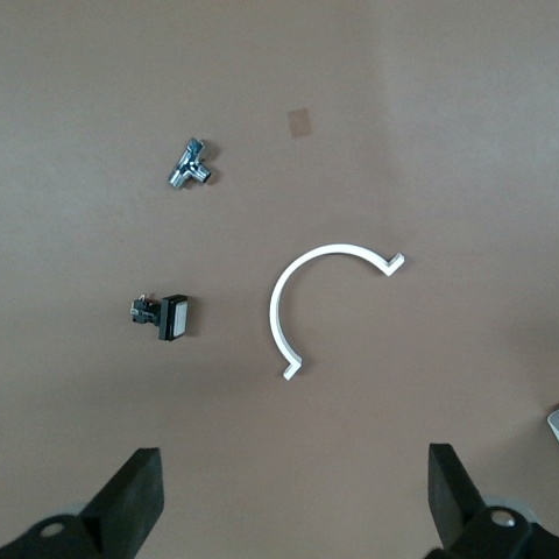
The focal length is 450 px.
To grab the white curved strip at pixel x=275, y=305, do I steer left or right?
Relative to my fingers, the white curved strip at pixel x=275, y=305 is on my left.
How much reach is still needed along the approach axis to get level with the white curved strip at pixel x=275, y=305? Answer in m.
Only counting the approach direction, the white curved strip at pixel x=275, y=305 is forward of the fingertip plane by 0.358 metres.
